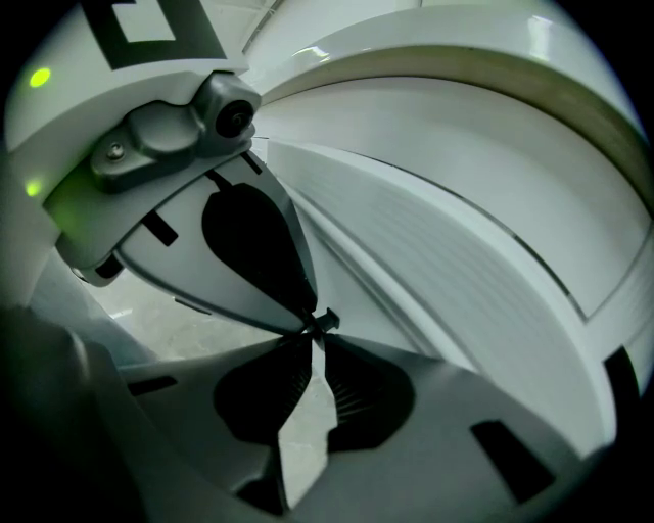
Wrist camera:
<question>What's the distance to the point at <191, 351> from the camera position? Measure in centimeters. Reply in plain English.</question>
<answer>The camera sees the point at <191, 351> at a depth of 46.3 cm.</answer>
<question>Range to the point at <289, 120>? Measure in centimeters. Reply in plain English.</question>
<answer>In this image, the depth of the point at <289, 120> is roughly 21.0 cm.</answer>
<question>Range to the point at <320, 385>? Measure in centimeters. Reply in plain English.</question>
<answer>The point at <320, 385> sits 47.3 cm from the camera.</answer>
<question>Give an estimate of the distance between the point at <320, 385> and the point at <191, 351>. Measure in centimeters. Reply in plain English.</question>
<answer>The direct distance between the point at <320, 385> and the point at <191, 351> works out to 52.9 cm.</answer>
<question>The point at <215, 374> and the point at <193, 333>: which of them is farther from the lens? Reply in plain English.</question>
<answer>Of the pair the point at <215, 374> and the point at <193, 333>, the one farther out is the point at <193, 333>.</answer>
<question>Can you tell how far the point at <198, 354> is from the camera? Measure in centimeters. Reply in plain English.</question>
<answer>Relative to the camera, the point at <198, 354> sits at a depth of 46.5 cm.</answer>
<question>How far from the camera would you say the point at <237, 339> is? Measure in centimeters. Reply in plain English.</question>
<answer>The point at <237, 339> lies at roughly 53.9 cm from the camera.</answer>
